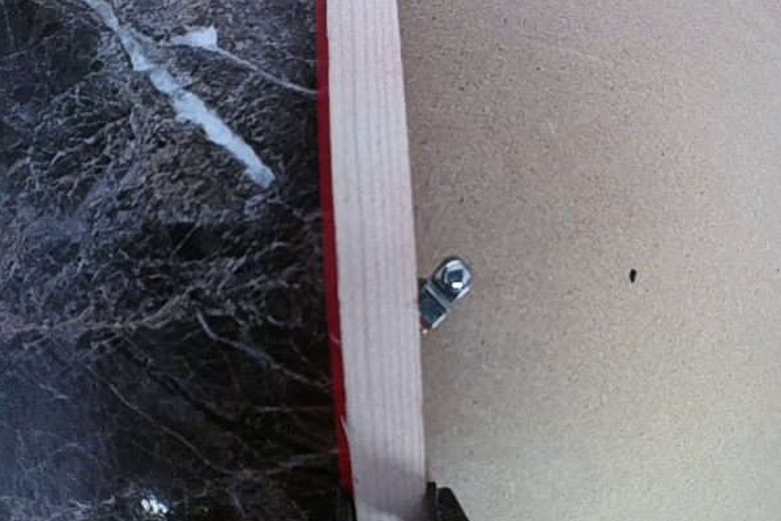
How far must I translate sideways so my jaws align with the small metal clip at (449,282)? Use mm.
12 millimetres to the right to line up with the small metal clip at (449,282).
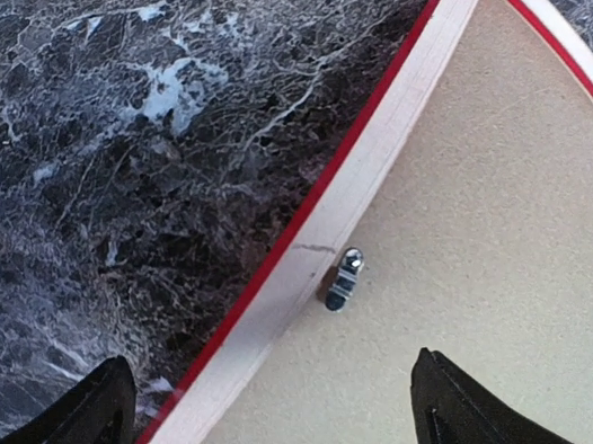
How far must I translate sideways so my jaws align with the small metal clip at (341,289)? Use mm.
25 millimetres to the right to line up with the small metal clip at (341,289).
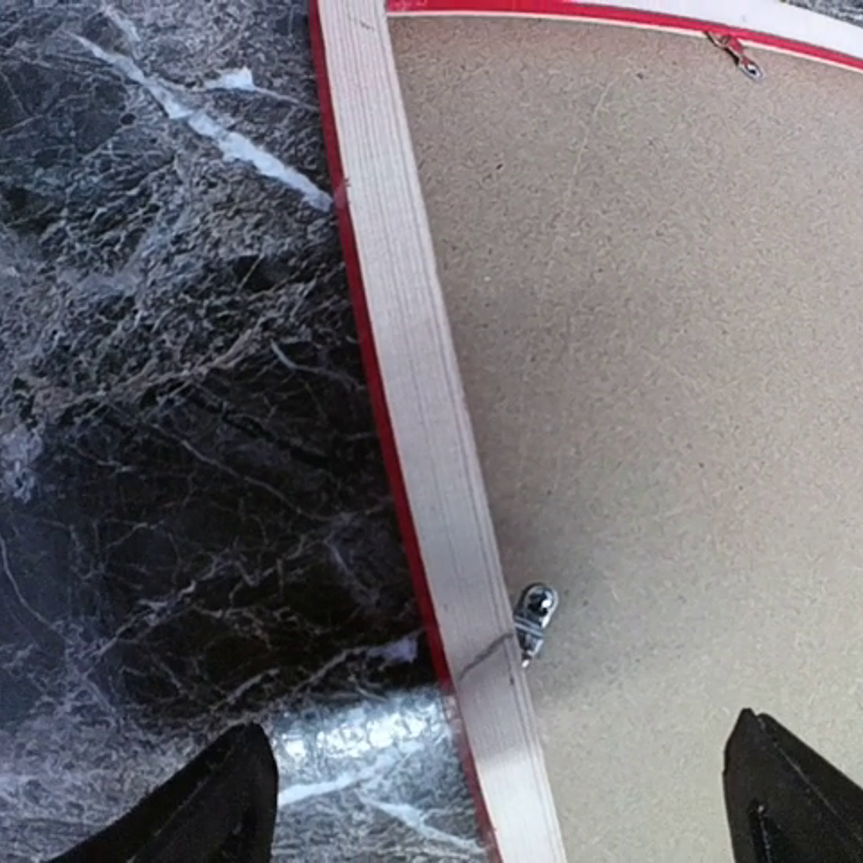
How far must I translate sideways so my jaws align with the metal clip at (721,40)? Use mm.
69 millimetres to the right to line up with the metal clip at (721,40).
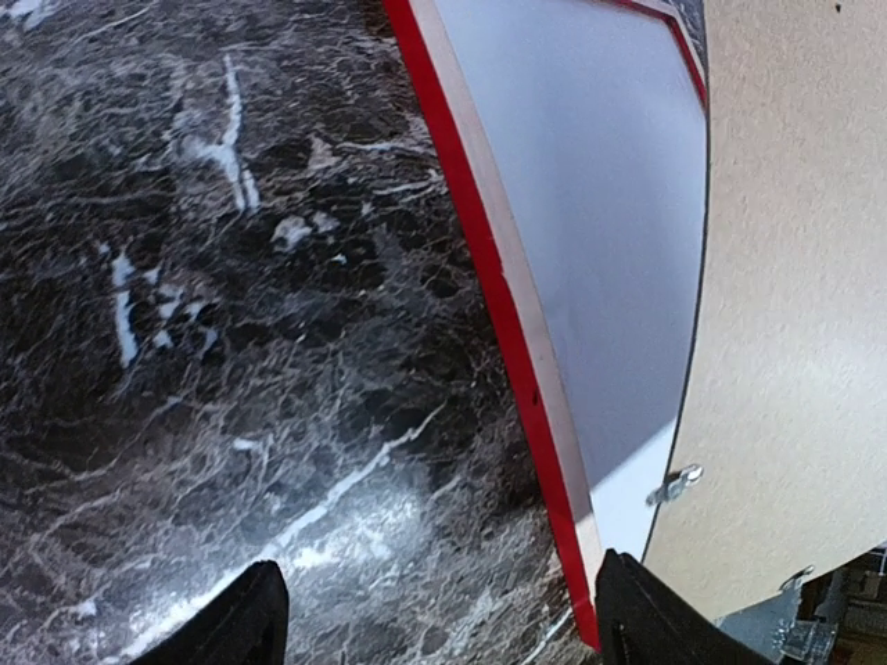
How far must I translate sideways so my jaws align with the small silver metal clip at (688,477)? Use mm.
83 millimetres to the right to line up with the small silver metal clip at (688,477).
